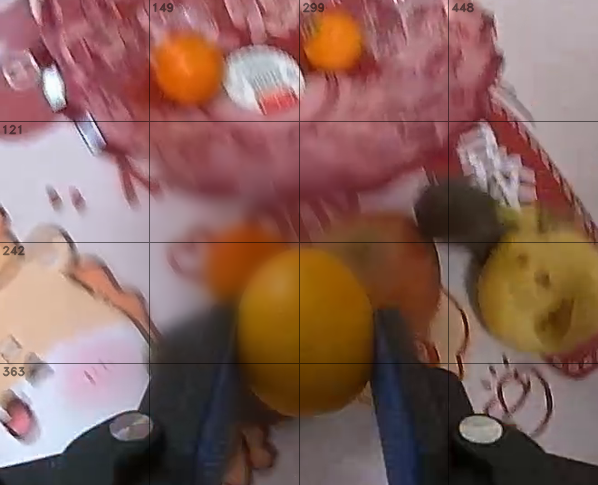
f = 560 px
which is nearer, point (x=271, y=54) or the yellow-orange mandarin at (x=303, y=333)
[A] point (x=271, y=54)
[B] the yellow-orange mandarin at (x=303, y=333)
B

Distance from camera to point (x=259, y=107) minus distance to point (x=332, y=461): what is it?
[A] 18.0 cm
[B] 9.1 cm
B

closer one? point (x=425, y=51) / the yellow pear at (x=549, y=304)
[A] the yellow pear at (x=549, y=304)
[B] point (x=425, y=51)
A

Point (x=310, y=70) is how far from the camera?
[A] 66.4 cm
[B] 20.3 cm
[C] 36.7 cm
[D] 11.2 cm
C

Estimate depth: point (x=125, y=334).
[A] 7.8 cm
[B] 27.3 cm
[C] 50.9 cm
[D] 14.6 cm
B

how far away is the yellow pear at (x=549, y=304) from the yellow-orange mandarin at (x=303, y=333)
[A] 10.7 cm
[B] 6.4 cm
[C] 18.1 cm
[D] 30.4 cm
C

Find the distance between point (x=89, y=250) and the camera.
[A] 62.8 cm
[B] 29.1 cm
B

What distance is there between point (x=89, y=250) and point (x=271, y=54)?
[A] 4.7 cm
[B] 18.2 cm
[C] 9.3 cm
B

